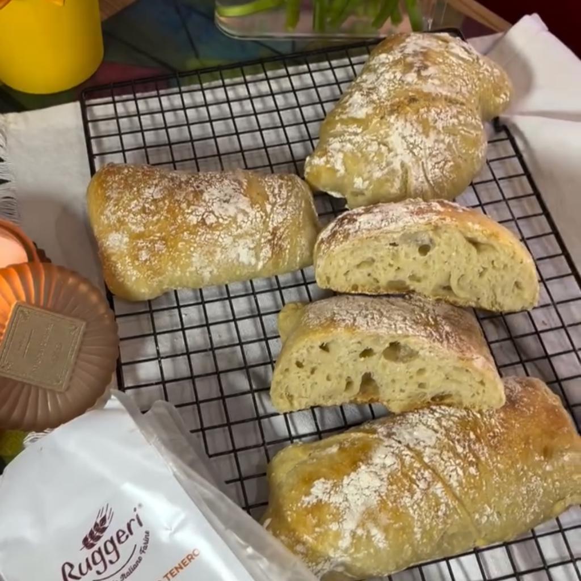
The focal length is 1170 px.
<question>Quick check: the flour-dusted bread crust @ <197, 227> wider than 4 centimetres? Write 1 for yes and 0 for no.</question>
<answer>1</answer>
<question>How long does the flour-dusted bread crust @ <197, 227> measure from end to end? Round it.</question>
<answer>15 centimetres</answer>
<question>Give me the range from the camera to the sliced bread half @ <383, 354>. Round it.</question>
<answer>70 centimetres</answer>
